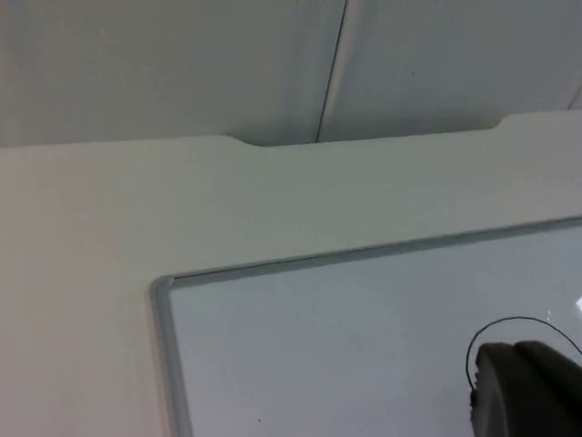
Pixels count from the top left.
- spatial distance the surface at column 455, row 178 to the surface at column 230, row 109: 293 mm
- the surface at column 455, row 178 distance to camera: 703 mm
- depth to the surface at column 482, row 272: 594 mm
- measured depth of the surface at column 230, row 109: 689 mm
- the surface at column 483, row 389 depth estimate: 115 mm
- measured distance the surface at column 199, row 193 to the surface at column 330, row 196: 150 mm
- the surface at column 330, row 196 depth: 649 mm
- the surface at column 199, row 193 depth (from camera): 619 mm
